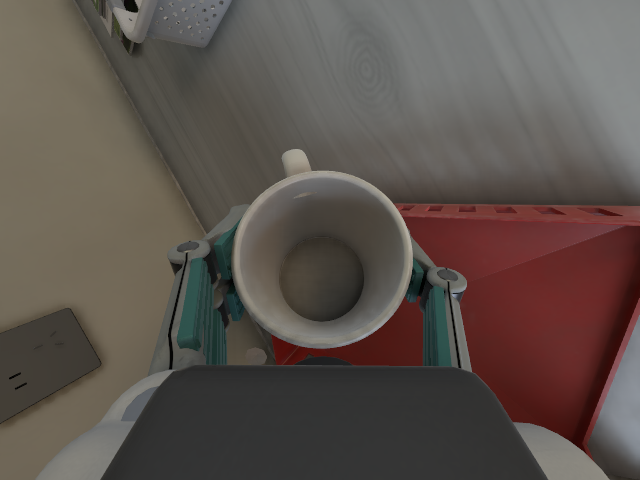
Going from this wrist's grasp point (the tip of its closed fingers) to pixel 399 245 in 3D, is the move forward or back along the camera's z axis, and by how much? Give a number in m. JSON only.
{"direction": "back", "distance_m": 0.027}

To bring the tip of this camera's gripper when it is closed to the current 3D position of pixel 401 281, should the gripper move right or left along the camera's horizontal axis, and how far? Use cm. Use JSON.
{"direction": "right", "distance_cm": 3.3}

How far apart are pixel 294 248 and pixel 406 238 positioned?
109mm

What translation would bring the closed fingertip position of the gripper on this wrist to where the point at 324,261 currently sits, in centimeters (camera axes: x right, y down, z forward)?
(0.3, 1.2, 5.6)

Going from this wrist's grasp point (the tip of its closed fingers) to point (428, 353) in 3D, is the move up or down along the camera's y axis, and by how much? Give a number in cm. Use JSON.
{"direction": "down", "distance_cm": 3.1}

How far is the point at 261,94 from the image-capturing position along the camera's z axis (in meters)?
0.297

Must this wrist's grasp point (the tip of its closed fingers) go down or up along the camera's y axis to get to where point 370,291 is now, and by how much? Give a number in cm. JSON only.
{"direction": "down", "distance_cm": 2.8}

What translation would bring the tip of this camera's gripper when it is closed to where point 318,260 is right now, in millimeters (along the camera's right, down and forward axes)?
(-2, 11, 56)

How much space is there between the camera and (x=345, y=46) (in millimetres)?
229

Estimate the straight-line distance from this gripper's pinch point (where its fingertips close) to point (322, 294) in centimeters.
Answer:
6.1

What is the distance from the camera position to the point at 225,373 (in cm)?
2.1

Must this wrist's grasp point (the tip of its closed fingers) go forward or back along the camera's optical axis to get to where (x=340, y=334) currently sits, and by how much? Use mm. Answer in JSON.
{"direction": "back", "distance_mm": 40}

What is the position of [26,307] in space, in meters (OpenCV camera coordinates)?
(-0.350, 0.081, 0.273)

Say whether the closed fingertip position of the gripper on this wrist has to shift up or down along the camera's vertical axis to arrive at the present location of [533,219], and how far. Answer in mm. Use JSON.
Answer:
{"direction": "up", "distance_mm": 18}

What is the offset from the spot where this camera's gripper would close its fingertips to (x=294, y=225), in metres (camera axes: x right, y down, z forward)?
(-0.018, -0.015, 0.023)

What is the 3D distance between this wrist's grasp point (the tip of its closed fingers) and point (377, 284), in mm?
39

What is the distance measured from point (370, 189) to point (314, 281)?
0.099 m

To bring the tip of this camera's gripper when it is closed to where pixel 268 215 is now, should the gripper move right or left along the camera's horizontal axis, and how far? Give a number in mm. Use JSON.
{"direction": "left", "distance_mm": 28}

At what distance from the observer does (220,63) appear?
31.7cm

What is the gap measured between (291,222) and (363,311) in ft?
0.230
